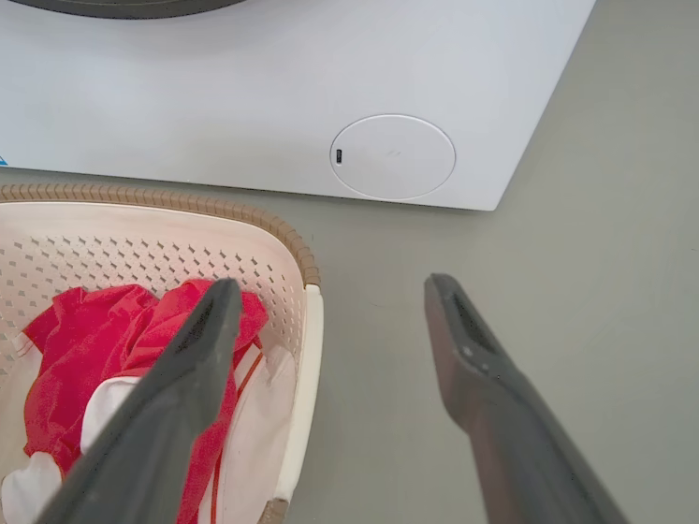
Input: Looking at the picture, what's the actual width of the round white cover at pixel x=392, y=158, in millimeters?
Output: 107 millimeters
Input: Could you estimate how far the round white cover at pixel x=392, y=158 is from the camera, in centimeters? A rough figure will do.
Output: 40 centimeters
